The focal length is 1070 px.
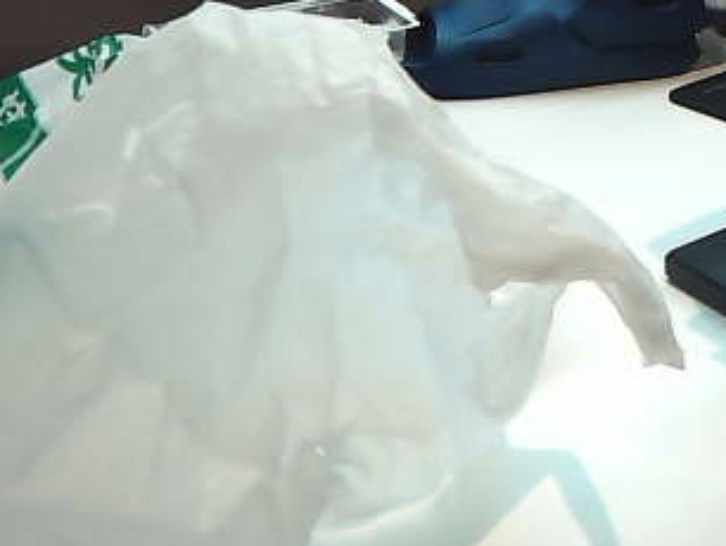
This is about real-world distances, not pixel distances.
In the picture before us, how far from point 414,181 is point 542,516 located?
200mm

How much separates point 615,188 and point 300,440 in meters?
0.385

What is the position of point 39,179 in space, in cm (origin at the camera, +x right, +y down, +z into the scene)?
(-8.6, -2.6, 30.4)

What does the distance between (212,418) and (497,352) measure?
0.335 ft

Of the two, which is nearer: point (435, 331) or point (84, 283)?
point (84, 283)

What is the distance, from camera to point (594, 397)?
50.1 centimetres

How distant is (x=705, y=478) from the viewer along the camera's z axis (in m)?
0.445

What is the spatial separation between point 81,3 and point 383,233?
0.542m

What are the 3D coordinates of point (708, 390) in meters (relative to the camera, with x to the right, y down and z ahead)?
(0.162, 0.056, 0.496)

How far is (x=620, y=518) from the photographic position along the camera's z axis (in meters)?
0.432

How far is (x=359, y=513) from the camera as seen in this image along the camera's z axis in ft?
1.470

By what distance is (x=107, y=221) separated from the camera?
30.8 cm

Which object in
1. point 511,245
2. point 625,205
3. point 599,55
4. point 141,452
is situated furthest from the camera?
point 599,55

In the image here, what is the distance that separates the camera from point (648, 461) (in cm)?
45.8

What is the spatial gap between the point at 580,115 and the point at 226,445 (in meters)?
0.528

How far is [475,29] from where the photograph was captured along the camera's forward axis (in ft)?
2.741

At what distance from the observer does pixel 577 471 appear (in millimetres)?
459

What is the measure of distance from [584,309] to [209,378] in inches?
10.85

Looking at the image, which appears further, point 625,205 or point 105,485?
point 625,205

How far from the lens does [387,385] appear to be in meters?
0.384

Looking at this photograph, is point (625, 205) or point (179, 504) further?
point (625, 205)

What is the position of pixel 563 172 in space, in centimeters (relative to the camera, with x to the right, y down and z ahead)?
(13.5, -6.8, 71.6)

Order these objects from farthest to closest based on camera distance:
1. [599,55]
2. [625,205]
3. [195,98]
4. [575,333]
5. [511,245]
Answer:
[599,55] → [625,205] → [575,333] → [195,98] → [511,245]
